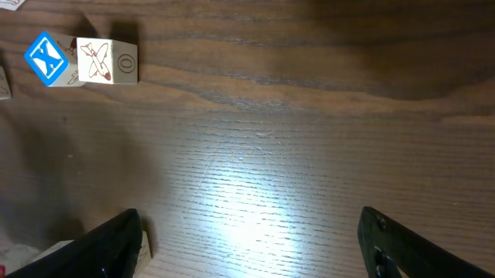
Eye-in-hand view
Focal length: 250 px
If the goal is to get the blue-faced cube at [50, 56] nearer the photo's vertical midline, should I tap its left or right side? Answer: left
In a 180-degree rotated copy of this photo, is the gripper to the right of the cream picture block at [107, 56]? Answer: no
